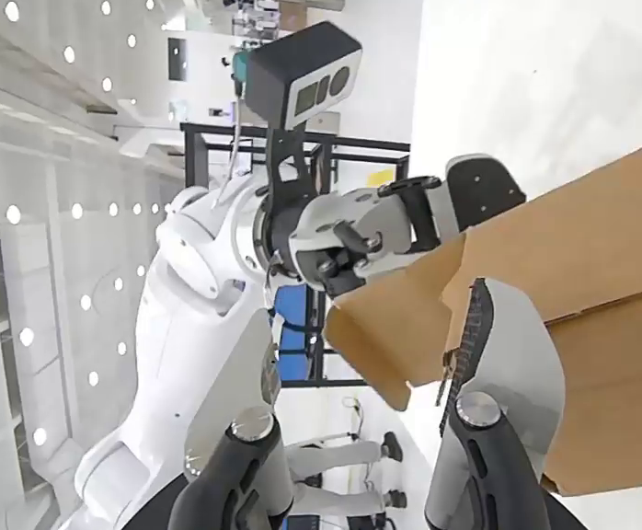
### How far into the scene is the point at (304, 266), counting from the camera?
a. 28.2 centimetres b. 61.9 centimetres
a

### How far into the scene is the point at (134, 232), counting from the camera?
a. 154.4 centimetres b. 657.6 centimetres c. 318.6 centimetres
b

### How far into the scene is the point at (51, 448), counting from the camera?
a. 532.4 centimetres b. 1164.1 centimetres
a

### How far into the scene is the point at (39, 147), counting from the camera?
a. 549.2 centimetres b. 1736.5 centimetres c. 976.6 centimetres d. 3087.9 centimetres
a

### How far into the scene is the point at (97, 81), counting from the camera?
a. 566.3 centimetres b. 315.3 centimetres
a

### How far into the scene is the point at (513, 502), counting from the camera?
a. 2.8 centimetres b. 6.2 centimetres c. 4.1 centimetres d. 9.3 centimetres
b

